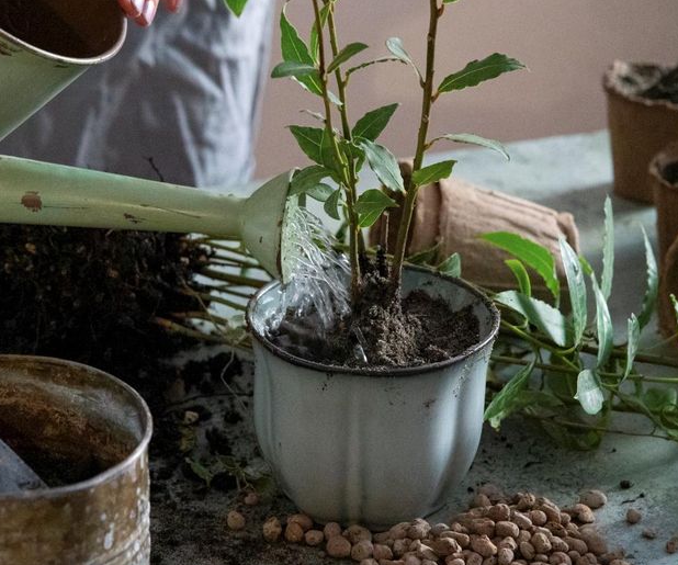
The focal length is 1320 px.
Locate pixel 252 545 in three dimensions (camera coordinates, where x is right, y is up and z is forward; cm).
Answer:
(-6, -17, 87)

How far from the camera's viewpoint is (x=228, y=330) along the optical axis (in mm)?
1070

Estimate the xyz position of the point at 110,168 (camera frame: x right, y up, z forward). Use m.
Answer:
(-0.26, 0.13, 1.48)

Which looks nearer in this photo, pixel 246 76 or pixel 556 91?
pixel 246 76

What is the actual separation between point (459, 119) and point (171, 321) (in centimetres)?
131

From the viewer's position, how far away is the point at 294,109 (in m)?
2.17

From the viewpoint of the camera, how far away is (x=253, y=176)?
1.88 meters

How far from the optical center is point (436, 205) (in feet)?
3.71

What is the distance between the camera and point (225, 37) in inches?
58.7

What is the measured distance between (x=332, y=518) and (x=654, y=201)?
0.60 m

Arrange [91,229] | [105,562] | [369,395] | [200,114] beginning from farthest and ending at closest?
[200,114] → [91,229] → [369,395] → [105,562]

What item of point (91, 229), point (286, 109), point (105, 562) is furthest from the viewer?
point (286, 109)

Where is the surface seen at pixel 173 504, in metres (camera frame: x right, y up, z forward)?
(-0.11, -0.15, 0.91)

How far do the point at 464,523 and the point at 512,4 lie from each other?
153 cm

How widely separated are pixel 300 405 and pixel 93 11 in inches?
11.5

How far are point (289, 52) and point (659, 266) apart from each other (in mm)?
553

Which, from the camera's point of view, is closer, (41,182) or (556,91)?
(41,182)

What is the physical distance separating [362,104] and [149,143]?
2.50 ft

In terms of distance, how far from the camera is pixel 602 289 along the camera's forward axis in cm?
100

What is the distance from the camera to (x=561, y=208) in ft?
4.52

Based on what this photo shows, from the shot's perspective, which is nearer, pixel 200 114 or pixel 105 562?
pixel 105 562

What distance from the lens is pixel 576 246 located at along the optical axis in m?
1.18

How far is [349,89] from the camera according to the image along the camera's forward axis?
218 centimetres
